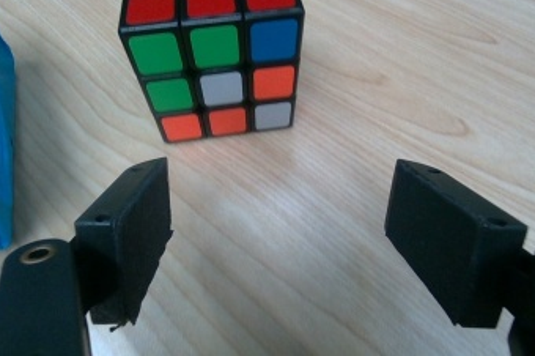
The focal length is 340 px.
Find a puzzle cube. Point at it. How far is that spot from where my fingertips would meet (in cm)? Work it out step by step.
Where the fingertips would meet: at (271, 193), depth ≈ 11.2 cm
Puzzle cube: at (216, 52), depth ≈ 10.8 cm
Forward = object depth − fingertip depth = 10.8 − 11.2 = -0.4 cm
Right of the fingertips ≈ -1.8 cm
Down from the fingertips ≈ -4.5 cm
Total distance = √(forward² + right² + down²) = √((-0.4)² + (-1.8)² + (-4.5)²) = 4.9 cm
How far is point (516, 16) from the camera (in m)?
0.181
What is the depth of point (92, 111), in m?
0.157
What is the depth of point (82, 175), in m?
0.139
